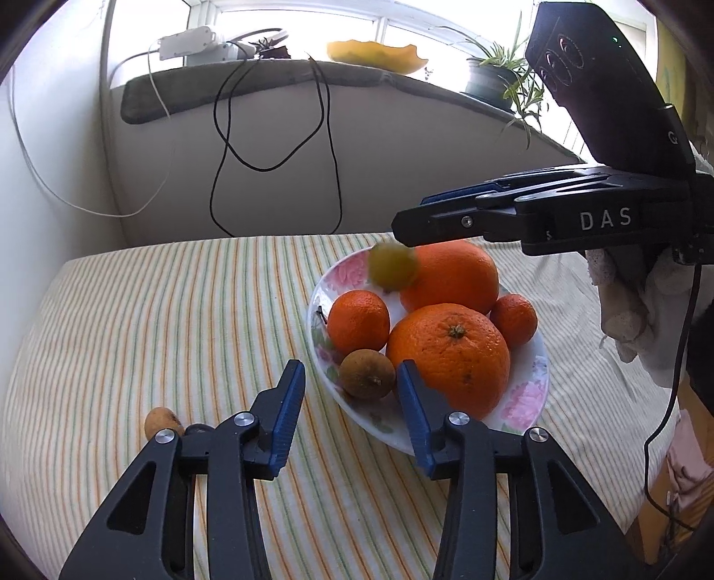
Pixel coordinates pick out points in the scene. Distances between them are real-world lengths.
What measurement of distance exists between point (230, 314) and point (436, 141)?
0.464 meters

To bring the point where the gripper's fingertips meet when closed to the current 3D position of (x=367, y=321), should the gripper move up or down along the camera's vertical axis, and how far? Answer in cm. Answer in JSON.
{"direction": "up", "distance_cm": 2.2}

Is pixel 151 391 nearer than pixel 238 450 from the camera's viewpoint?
No

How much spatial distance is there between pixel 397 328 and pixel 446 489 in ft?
0.334

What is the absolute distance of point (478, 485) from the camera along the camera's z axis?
4.9 centimetres

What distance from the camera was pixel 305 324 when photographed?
0.643 ft

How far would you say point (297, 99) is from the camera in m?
0.328

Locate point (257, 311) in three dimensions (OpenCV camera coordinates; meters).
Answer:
(-0.070, 0.011, 0.196)

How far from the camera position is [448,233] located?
11.7cm

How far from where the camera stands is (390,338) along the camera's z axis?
15.0cm

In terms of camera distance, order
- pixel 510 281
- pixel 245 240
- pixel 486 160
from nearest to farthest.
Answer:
pixel 245 240
pixel 510 281
pixel 486 160

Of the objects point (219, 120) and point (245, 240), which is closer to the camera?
point (245, 240)

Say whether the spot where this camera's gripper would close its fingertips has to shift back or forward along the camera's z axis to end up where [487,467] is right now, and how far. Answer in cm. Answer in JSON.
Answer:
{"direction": "back", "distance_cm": 7.7}

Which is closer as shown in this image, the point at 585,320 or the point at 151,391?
the point at 151,391

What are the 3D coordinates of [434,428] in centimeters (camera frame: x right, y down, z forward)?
(2.5, 4.0, 7.4)

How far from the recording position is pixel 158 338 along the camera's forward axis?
162 mm

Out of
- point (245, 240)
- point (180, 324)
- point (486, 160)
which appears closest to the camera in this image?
point (180, 324)

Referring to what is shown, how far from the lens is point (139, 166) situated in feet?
1.010

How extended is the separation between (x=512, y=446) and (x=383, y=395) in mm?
72

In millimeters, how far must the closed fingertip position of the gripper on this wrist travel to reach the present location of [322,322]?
42

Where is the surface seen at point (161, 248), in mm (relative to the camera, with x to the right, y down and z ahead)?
(-196, -49, 230)

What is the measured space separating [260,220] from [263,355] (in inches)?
13.76

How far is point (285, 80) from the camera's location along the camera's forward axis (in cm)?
30.1

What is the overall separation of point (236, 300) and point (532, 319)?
22.1 cm

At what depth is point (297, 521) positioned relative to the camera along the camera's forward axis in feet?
0.336

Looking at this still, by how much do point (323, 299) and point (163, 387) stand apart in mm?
124

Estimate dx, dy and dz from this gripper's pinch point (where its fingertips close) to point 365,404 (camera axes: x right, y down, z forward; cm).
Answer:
(0.7, 2.0, 0.1)
